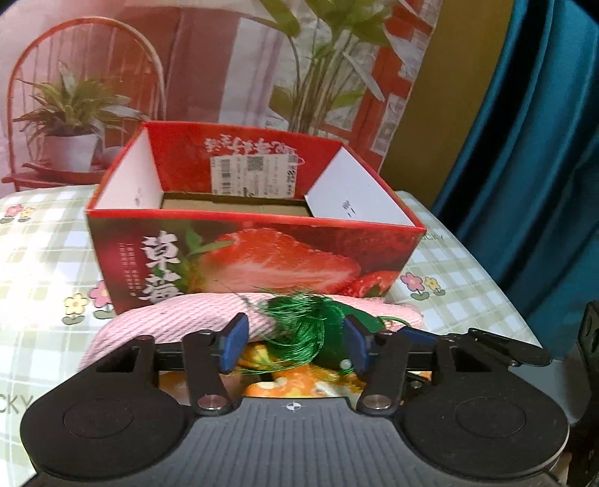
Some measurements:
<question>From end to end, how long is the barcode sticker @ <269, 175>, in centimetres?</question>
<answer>12.9 cm</answer>
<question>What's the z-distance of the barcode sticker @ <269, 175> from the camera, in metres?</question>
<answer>0.409 m</answer>
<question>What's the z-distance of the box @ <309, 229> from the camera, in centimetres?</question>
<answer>21.3 cm</answer>
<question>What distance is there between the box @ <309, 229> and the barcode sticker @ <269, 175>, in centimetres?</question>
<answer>22.4 cm</answer>
